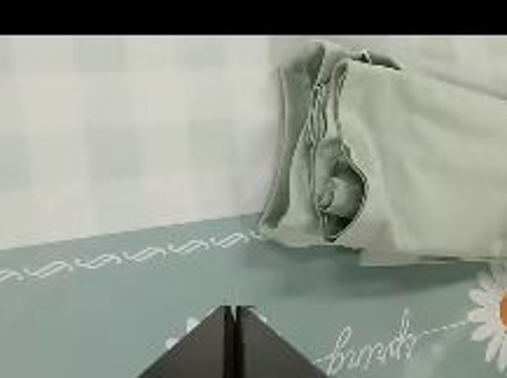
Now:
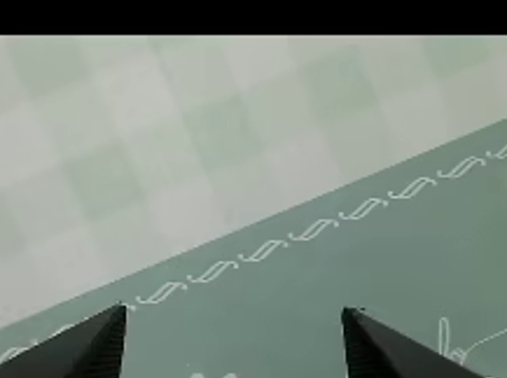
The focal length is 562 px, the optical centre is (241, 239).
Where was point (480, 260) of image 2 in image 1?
[435, 274]
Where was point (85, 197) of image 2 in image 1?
[194, 151]
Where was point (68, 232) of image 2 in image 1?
[175, 174]
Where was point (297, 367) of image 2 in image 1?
[309, 324]
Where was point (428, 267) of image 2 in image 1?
[404, 270]
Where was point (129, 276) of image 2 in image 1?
[210, 221]
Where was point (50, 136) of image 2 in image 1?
[182, 99]
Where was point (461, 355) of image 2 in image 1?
[413, 341]
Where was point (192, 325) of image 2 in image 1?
[244, 271]
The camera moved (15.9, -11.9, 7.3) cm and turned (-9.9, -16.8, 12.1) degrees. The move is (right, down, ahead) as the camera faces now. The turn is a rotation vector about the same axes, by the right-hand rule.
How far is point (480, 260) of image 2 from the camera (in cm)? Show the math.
In image 1: (435, 274)
Lens distortion: small
With the camera's turn undone = (435, 274) rotated by (9.9, 16.8, -12.1) degrees = (642, 106)
Disparity in x = 642 - 480 = 162 px
Pixels from centre = 642 - 241 = 401 px
Depth = (focal length · move right - pixels from centre · move ahead) / disparity = (562 · 15.9 - 401 · 7.3) / 162 = (8935.8 - 2927.3) / 162 = 6008.5 / 162 = 37.1 cm
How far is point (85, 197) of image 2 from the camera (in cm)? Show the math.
In image 1: (194, 151)
Lens distortion: small
With the camera's turn undone = (194, 151) rotated by (9.9, 16.8, -12.1) degrees = (332, 40)
Disparity in x = 332 - 85 = 247 px
Pixels from centre = 332 - 241 = 91 px
Depth = (focal length · move right - pixels from centre · move ahead) / disparity = (562 · 15.9 - 91 · 7.3) / 247 = (8935.8 - 664.3) / 247 = 8271.5 / 247 = 33.5 cm
